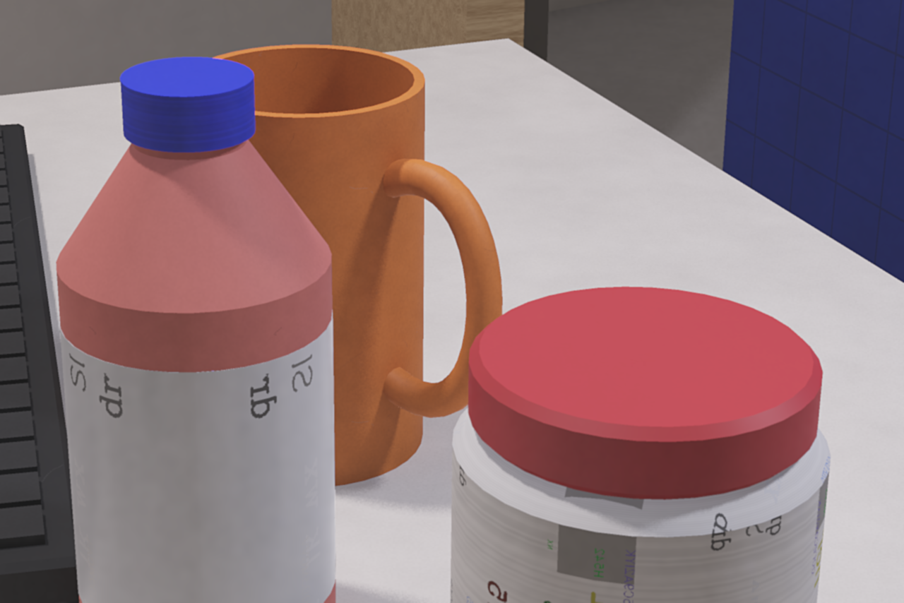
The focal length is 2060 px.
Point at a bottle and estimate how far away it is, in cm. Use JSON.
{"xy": [198, 360], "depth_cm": 45.9}
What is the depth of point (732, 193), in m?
0.82
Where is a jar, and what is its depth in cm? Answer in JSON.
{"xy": [638, 455], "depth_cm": 37.3}
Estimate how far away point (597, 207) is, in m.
0.80
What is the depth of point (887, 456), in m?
0.61
